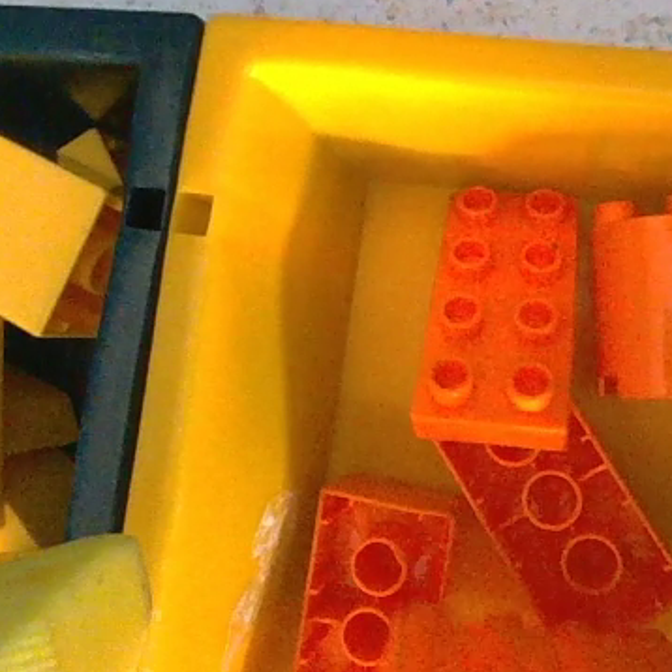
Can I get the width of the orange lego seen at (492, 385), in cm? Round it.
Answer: That'd be about 3 cm.
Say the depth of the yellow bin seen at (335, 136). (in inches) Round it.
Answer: About 6 in.
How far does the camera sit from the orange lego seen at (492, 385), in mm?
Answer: Approximately 151 mm.
